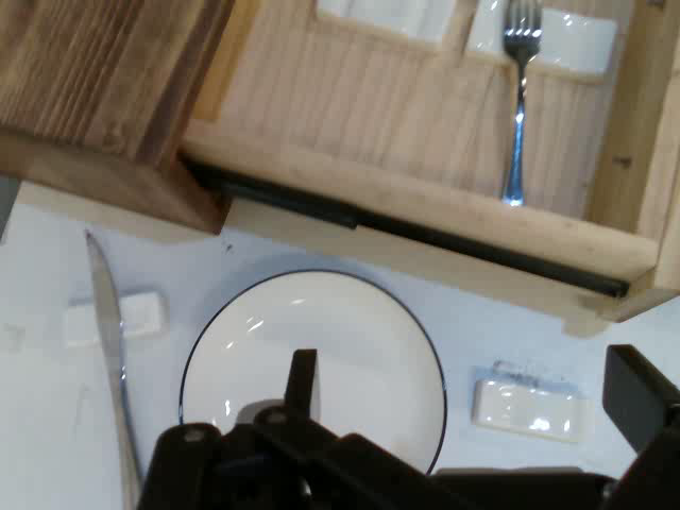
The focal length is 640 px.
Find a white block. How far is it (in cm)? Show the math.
Position in the image: (529, 404)
Edges: (475, 400), (585, 421)
Apparent span = √((585 − 475)² + (421 − 400)²) = 112 px
Real span ≈ 7.3 cm
Depth = focal length × real span ÷ apparent span = 640 × 7.3 ÷ 112 = 41.7 cm
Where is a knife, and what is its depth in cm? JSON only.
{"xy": [112, 361], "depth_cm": 48.4}
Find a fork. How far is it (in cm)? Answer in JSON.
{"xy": [519, 128], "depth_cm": 47.4}
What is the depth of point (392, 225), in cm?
42.6
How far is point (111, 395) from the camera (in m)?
0.477
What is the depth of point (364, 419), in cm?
45.2
